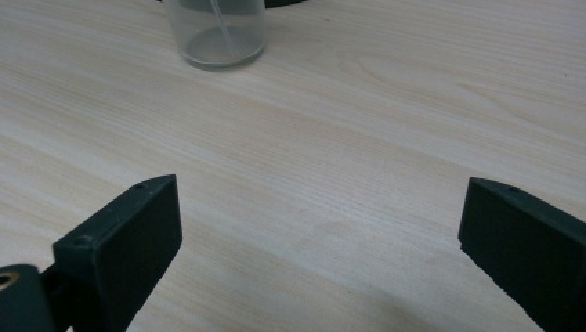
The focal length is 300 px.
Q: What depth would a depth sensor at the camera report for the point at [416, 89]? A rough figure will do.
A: 189 mm
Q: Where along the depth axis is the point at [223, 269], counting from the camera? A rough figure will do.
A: 119 mm
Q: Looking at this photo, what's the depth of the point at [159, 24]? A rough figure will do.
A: 231 mm
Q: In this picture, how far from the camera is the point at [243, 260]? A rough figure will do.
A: 121 mm
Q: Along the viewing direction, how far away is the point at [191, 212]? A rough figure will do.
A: 133 mm
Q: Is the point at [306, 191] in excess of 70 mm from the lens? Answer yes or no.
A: yes
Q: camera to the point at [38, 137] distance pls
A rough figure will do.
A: 158 mm
